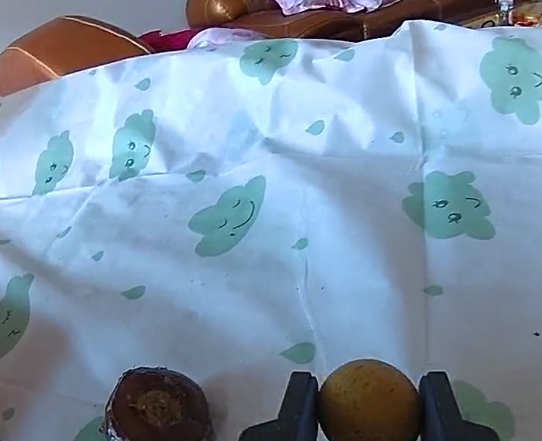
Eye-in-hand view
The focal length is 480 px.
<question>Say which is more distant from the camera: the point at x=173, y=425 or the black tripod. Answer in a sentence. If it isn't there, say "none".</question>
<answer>none</answer>
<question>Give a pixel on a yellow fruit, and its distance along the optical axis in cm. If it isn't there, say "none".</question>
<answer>x=368, y=411, 10.2 cm</answer>
